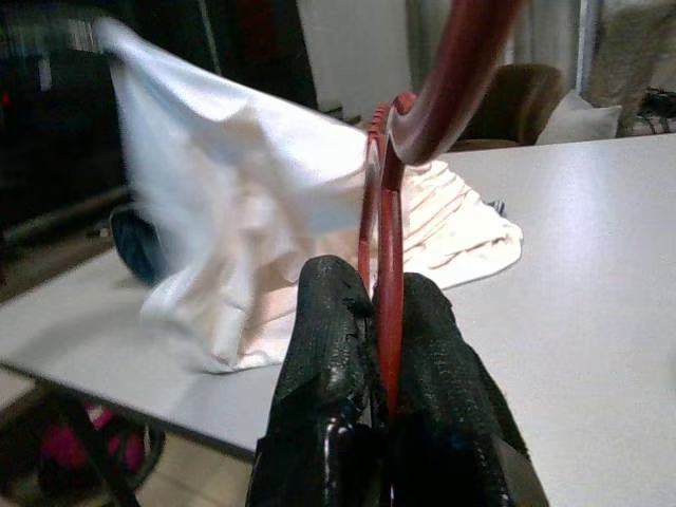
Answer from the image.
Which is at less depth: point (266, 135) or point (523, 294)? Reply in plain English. For point (266, 135) versus point (523, 294), closer to the camera is point (266, 135).
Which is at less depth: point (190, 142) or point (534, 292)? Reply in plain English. For point (190, 142) versus point (534, 292), closer to the camera is point (190, 142).
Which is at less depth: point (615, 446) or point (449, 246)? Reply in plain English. For point (615, 446) versus point (449, 246), closer to the camera is point (615, 446).
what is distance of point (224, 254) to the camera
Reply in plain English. The distance from the camera to point (224, 254) comes out to 28.7 cm.
